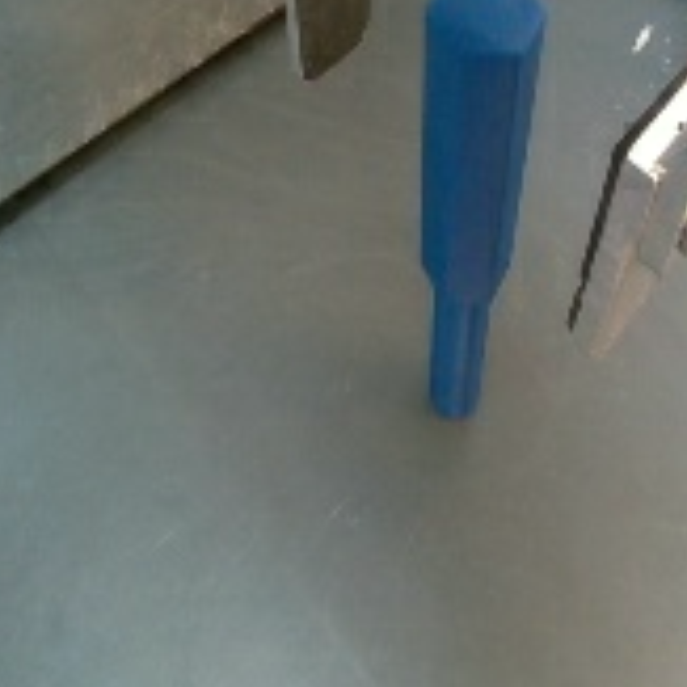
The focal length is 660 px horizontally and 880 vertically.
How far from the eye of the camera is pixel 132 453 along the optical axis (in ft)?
0.650

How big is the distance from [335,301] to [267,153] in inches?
2.36

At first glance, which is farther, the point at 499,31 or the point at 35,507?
the point at 35,507

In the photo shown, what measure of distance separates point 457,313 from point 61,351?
0.421 ft

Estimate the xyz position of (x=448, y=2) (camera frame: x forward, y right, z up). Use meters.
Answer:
(0.119, 0.020, 0.048)

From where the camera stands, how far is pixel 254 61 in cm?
27.4

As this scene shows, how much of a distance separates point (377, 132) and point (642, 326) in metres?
0.111

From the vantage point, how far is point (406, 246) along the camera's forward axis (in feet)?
0.738

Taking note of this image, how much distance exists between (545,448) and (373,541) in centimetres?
5.4

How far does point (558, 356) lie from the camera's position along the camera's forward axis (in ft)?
0.661

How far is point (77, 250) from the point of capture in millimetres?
234

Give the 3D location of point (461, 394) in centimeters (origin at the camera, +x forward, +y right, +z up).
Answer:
(18.6, 3.4, -1.1)

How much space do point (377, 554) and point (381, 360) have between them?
0.153 feet

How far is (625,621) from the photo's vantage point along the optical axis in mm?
165

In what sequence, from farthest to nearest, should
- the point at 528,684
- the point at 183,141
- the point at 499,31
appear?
the point at 183,141, the point at 528,684, the point at 499,31

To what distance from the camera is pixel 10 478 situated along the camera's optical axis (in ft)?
0.648

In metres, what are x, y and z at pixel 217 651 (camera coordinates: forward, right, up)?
(0.171, -0.031, -0.057)

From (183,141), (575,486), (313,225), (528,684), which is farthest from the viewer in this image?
(183,141)

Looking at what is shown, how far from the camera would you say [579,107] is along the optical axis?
0.822 ft

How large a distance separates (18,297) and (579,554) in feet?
0.608

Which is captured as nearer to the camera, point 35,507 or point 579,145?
point 35,507

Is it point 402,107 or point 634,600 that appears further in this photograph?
point 402,107

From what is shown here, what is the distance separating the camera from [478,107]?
11.9 centimetres
